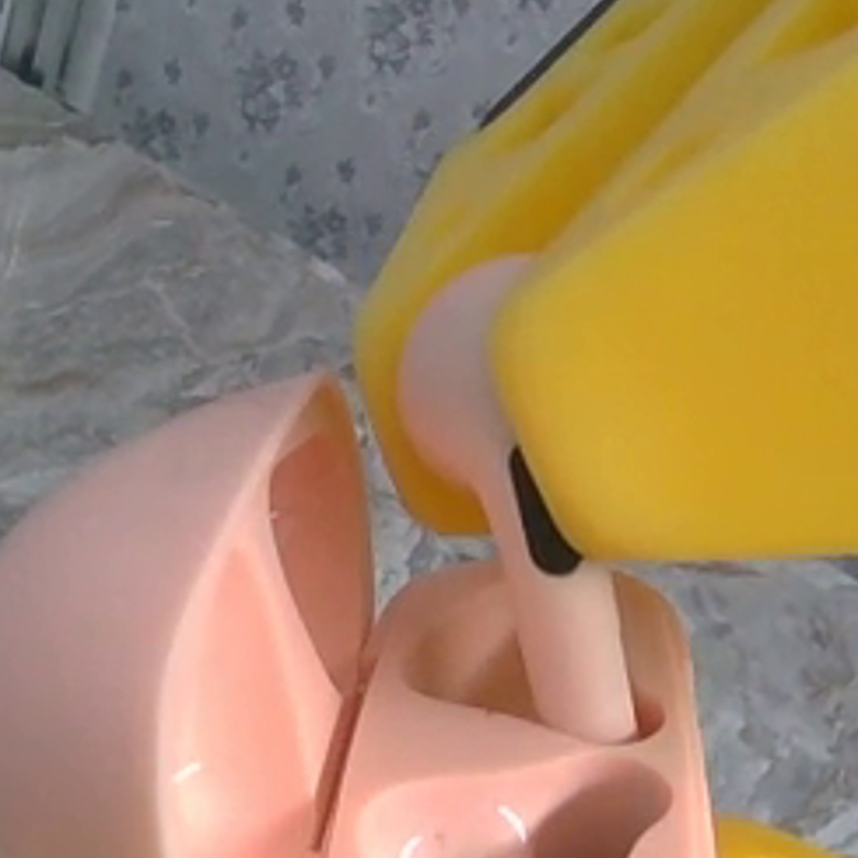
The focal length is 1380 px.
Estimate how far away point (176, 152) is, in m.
0.78
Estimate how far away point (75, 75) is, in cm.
78.1
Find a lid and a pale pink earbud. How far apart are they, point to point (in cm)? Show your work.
Lid: at (159, 646), depth ≈ 5.7 cm
Pale pink earbud: at (446, 383), depth ≈ 7.9 cm
Difference in the image plane ≈ 1.6 cm
Depth difference = 7.9 − 5.7 = 2.2 cm
Distance = √(difference in the image plane² + depth difference²) = √(1.6² + 2.2²) = 2.7 cm
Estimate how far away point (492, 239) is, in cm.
8.8
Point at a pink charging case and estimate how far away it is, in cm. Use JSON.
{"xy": [222, 779], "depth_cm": 6.4}
